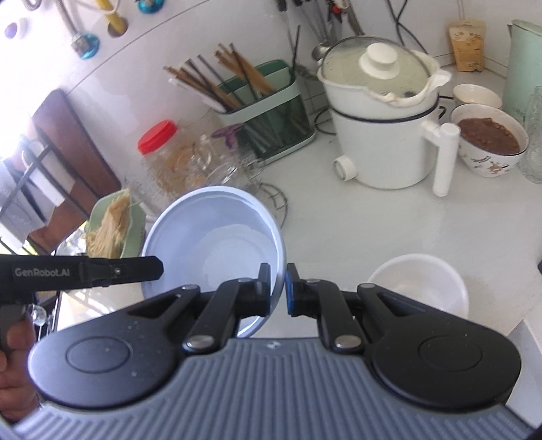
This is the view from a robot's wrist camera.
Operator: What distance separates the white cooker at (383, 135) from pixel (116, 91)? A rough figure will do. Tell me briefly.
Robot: It comes to 52 centimetres.
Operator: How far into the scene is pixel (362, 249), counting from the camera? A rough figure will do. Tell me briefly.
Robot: Approximately 33 centimetres.
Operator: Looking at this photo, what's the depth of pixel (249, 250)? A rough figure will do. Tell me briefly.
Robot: Its depth is about 18 centimetres.
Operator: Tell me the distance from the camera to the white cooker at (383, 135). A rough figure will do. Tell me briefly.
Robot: About 30 centimetres.
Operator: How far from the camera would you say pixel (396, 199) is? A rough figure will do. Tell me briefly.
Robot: Roughly 36 centimetres.
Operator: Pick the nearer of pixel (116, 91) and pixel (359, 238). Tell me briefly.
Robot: Pixel (359, 238) is nearer.
